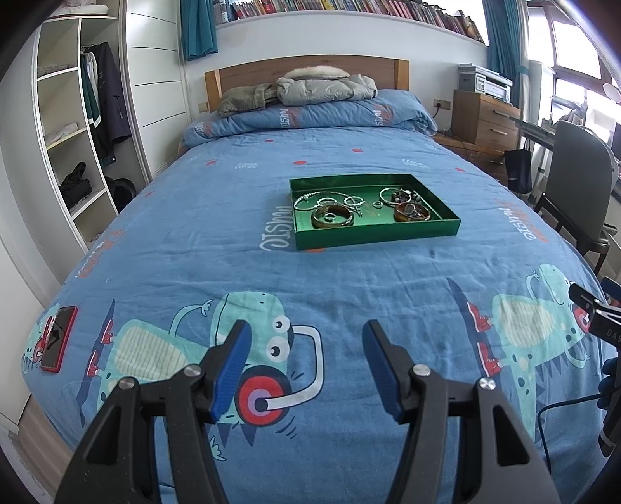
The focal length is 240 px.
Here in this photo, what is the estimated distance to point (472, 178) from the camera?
622mm

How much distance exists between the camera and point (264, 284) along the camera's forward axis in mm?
327

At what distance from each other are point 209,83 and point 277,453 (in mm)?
2111

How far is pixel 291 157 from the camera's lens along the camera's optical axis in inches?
29.95

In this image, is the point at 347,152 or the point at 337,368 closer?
the point at 337,368

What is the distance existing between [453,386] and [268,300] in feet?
0.858

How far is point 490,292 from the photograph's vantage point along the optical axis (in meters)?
0.278

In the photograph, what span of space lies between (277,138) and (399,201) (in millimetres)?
820

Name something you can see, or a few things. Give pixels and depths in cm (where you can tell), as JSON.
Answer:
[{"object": "brown bangle", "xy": [334, 217]}, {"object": "red phone", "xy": [58, 339]}, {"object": "silver chain", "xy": [304, 195]}, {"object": "green tray", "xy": [373, 235], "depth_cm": 36.3}]

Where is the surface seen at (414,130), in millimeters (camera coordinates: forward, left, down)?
(1213, -668, -818)

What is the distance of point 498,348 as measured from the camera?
0.215 metres

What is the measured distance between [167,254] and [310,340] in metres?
0.320

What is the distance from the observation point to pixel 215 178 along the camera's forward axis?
680 millimetres

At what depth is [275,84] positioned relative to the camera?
3.949 ft

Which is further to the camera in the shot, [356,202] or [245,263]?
[356,202]

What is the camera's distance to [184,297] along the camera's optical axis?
32.0 cm

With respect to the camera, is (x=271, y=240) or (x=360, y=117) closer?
(x=271, y=240)

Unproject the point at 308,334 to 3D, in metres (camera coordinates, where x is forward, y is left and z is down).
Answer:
(0.269, -0.001, 0.086)
